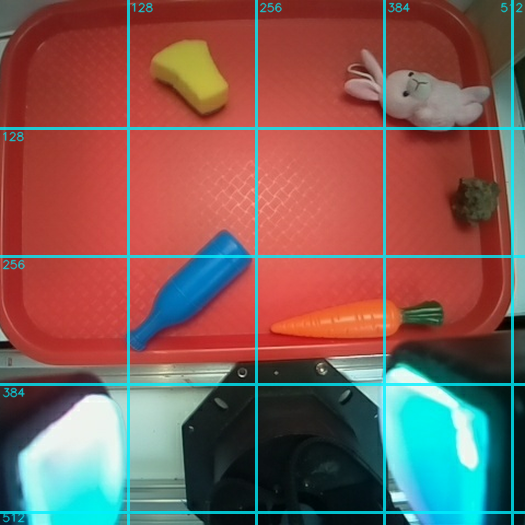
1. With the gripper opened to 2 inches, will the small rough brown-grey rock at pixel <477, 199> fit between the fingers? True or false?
True
